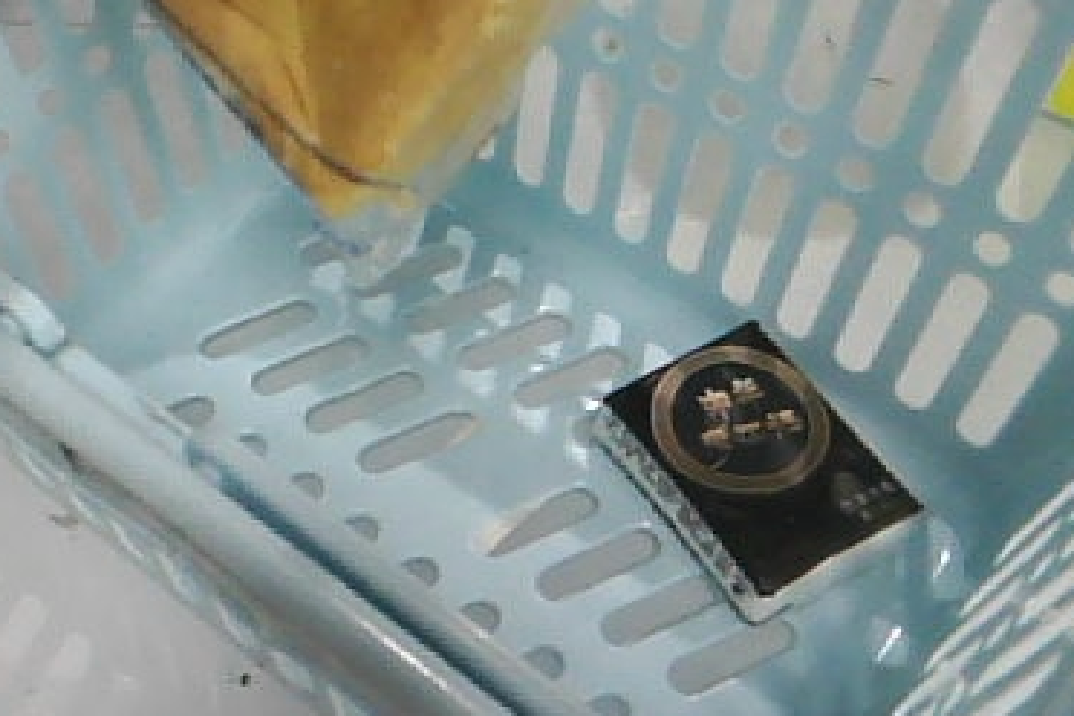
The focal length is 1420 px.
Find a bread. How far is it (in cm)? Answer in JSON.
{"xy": [368, 21], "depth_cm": 25.0}
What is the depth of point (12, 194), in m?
0.391
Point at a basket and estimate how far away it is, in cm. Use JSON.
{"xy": [933, 102], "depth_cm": 33.2}
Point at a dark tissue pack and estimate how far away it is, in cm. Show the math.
Location: (728, 440)
Edges: (671, 365), (833, 561)
Size in the image = √((833 - 671)² + (561 - 365)²) = 254 px
Physical size ≈ 7.0 cm
Distance = focal length × physical size / size in the image = 1420 × 7.0 / 254 = 39.1 cm
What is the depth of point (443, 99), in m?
0.253
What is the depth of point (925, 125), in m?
0.338
